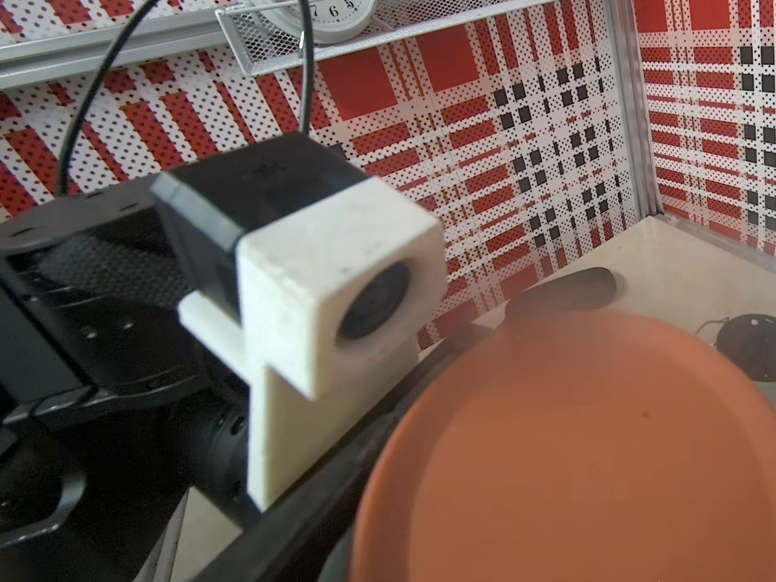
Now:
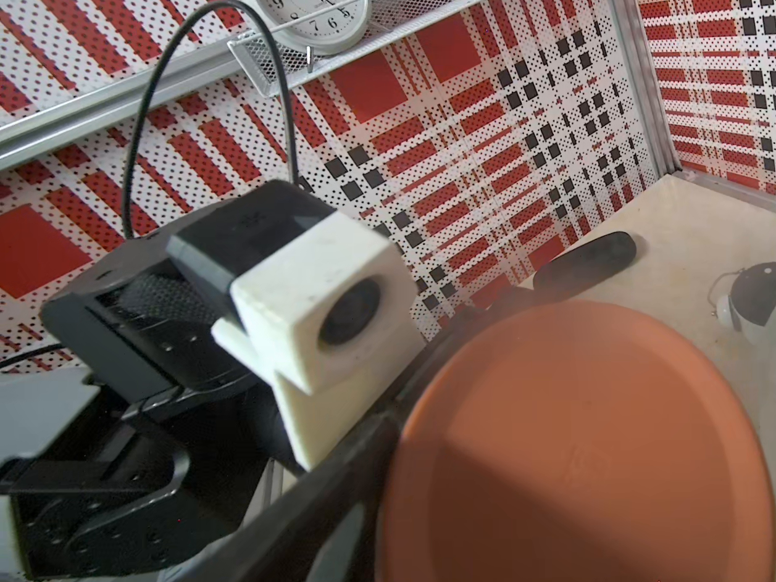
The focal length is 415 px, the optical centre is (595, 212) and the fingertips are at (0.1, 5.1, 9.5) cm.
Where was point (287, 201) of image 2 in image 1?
[314, 156]
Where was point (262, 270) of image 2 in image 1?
[281, 229]
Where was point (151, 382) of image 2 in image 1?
[55, 377]
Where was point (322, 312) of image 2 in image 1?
[353, 291]
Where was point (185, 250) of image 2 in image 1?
[179, 192]
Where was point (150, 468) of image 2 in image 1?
[26, 492]
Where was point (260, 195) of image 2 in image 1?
[279, 146]
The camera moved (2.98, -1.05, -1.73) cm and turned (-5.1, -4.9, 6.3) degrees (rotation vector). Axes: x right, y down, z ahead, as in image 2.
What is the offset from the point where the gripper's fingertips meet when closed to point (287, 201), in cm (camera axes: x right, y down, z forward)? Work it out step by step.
Match in image 1: (314, 156)
Lens distortion: small
Without the rotation = (314, 156) rotated by (5.1, 4.9, -6.3) degrees = (354, 150)
Disparity in x = 354 - 287 = 67 px
Pixels from centre = 354 - 595 = -241 px
Depth = (focal length · move right - pixels from centre · move ahead) / disparity = (415 · 2.98 - (-241) · (-1.73)) / 67 = (1236.7 - 416.93) / 67 = 819.77 / 67 = 12.2 cm
Right of the camera = (x - centre x) · depth / focal length = (287 - 595) · 12.2 / 415 = -9.1 cm
Down from the camera = (y - centre y) · depth / focal length = (201 - 212) · 12.2 / 415 = -0.3 cm
From the fingertips = (right, down, depth) - fingertips = (-9.1, -0.3, 12.2) - (0.1, 5.1, 9.5) = (-9.2, -5.4, 2.7) cm
Between the fingers? no
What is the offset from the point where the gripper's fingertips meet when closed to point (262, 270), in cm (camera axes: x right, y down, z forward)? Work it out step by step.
Match in image 1: (281, 229)
Lens distortion: small
Without the rotation = (281, 229) rotated by (5.1, 4.9, -6.3) degrees = (336, 223)
Disparity in x = 336 - 262 = 74 px
Pixels from centre = 336 - 595 = -259 px
Depth = (focal length · move right - pixels from centre · move ahead) / disparity = (415 · 2.98 - (-259) · (-1.73)) / 74 = (1236.7 - 448.07) / 74 = 788.63 / 74 = 10.7 cm
Right of the camera = (x - centre x) · depth / focal length = (262 - 595) · 10.7 / 415 = -8.6 cm
Down from the camera = (y - centre y) · depth / focal length = (270 - 212) · 10.7 / 415 = 1.5 cm
From the fingertips = (right, down, depth) - fingertips = (-8.6, 1.5, 10.7) - (0.1, 5.1, 9.5) = (-8.7, -3.6, 1.2) cm
Between the fingers? no
